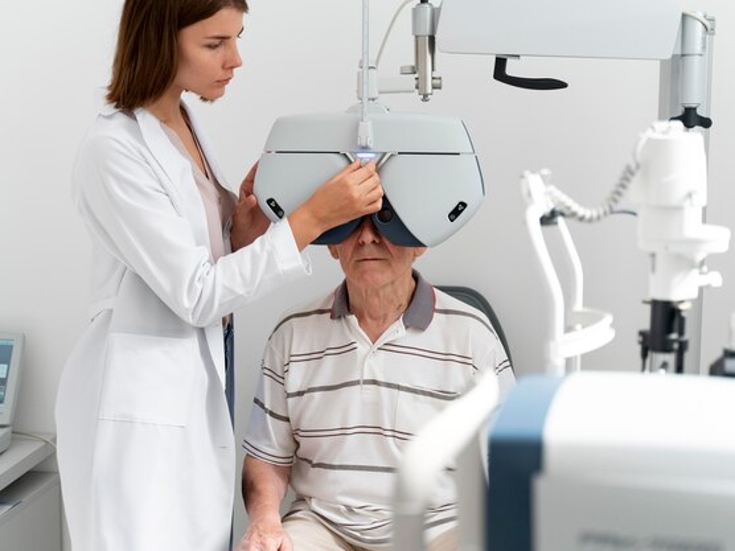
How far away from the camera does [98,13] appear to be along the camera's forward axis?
2.62 metres

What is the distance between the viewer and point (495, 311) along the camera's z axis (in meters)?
2.57

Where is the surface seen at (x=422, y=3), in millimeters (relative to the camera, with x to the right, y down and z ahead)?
(91, -453, 1726)

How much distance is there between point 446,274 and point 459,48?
1.00m

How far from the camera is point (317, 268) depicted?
2621 mm

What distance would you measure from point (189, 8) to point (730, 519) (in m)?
1.29

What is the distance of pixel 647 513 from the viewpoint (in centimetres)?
86

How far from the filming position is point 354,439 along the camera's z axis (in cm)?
193

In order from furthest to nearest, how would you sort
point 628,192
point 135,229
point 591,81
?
point 591,81, point 135,229, point 628,192

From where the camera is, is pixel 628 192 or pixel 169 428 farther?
pixel 169 428

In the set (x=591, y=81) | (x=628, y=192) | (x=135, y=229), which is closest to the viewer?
(x=628, y=192)

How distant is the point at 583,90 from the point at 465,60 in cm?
29

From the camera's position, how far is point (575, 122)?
2441 mm

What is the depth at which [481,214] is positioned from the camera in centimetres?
253

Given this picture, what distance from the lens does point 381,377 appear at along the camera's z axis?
1.94m

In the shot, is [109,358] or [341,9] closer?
[109,358]

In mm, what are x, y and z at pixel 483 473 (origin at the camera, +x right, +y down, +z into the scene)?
(110, 188, 982)

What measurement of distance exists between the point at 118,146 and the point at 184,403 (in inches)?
18.2

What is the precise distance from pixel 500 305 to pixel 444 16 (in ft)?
3.46

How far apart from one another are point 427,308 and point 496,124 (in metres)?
0.70

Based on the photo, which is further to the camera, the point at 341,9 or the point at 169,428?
the point at 341,9

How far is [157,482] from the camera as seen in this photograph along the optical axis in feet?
5.96

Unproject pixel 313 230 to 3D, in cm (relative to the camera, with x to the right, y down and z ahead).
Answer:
(-9, -8, 174)
